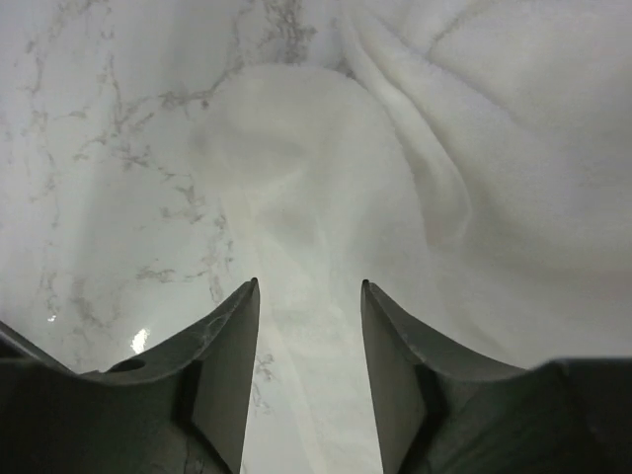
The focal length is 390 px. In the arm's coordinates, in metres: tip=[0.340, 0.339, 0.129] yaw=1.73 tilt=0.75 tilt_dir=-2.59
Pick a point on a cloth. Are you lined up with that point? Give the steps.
Cloth: at (464, 183)
Spot straight below the gripper: (365, 242)
Error right in the image ≈ 0.057 m
Error up in the image ≈ 0.038 m
Image right, in the arm's axes = (cos(yaw), sin(yaw)) = (cos(1.73), sin(1.73)) = (-0.159, 0.987)
Image up, in the arm's axes = (-sin(yaw), cos(yaw)) = (-0.987, -0.159)
Move = error right * image right + error up * image up = 0.057 * (-0.159, 0.987) + 0.038 * (-0.987, -0.159) = (-0.047, 0.050) m
Target = tip + move = (0.340, 0.339) + (-0.047, 0.050) = (0.293, 0.389) m
Length of the move = sqrt((-0.047)^2 + 0.050^2) = 0.069 m
Lined up (within 0.02 m)? 0.069 >= 0.02, so no
